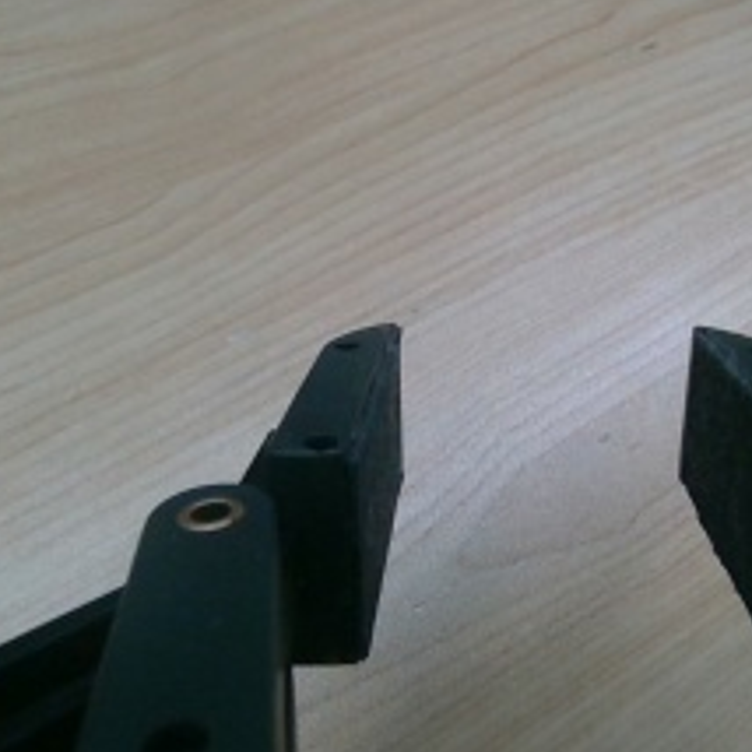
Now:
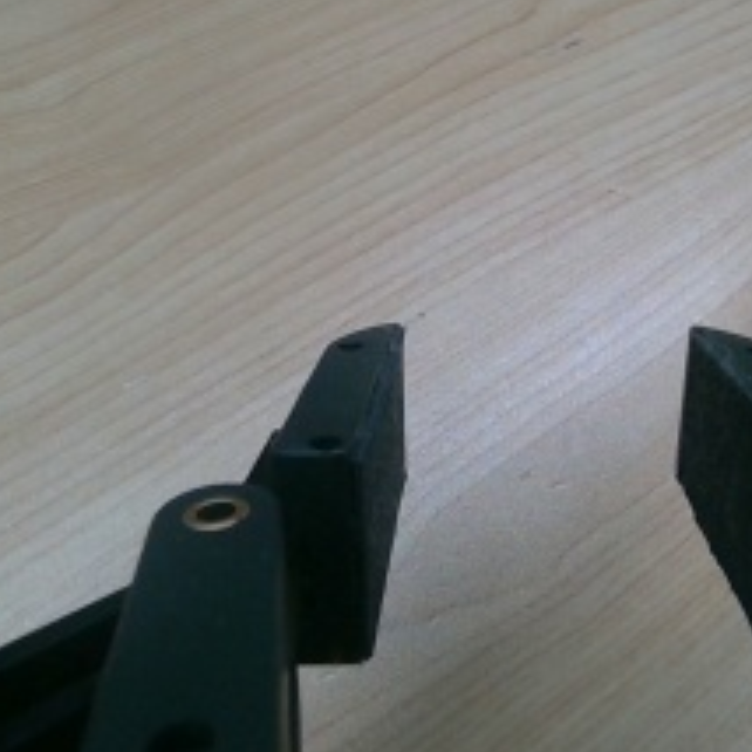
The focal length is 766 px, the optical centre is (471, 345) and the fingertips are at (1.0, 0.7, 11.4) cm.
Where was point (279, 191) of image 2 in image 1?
[371, 170]
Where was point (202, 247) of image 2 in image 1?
[299, 218]
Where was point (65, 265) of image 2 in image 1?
[172, 228]
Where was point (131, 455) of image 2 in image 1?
[238, 400]
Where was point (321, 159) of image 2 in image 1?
[411, 143]
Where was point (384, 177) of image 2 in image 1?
[471, 161]
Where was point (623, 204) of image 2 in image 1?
[698, 196]
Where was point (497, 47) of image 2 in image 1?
[577, 46]
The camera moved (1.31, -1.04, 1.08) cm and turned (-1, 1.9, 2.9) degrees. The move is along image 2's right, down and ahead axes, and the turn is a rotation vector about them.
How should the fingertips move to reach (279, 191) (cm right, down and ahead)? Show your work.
Same point in image 1: (371, 170)
Lens distortion: small
With the camera's turn undone = (371, 170) rotated by (1, -1.9, -2.9) degrees = (335, 161)
Parallax in x = 335 - 279 = 56 px
Pixels from centre = 335 - 471 = -136 px
Depth = (focal length × move right - pixels from centre × move ahead) / parallax = (766 × 1.31 - (-136) × 1.08) / 56 = (1003.46 - (-146.88)) / 56 = 1150.34 / 56 = 20.5 cm
Right of the camera = (x - centre x) × depth / focal length = (279 - 471) × 20.5 / 766 = -5.1 cm
Down from the camera = (y - centre y) × depth / focal length = (191 - 345) × 20.5 / 766 = -4.1 cm
From the fingertips = (right, down, depth) - fingertips = (-5.1, -4.1, 20.5) - (1.0, 0.7, 11.4) = (-6.1, -4.8, 9.1) cm
If I closed now, would that point be between the fingertips? no
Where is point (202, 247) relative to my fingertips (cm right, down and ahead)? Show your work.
Same point in image 1: (299, 218)
Lens distortion: small
With the camera's turn undone = (299, 218) rotated by (1, -1.9, -2.9) degrees = (265, 213)
Parallax in x = 265 - 202 = 63 px
Pixels from centre = 265 - 471 = -206 px
Depth = (focal length × move right - pixels from centre × move ahead) / parallax = (766 × 1.31 - (-206) × 1.08) / 63 = (1003.46 - (-222.48)) / 63 = 1225.94 / 63 = 19.5 cm
Right of the camera = (x - centre x) × depth / focal length = (202 - 471) × 19.5 / 766 = -6.8 cm
Down from the camera = (y - centre y) × depth / focal length = (247 - 345) × 19.5 / 766 = -2.5 cm
From the fingertips = (right, down, depth) - fingertips = (-6.8, -2.5, 19.5) - (1.0, 0.7, 11.4) = (-7.8, -3.2, 8.1) cm
If I closed now, would that point be between the fingertips? no
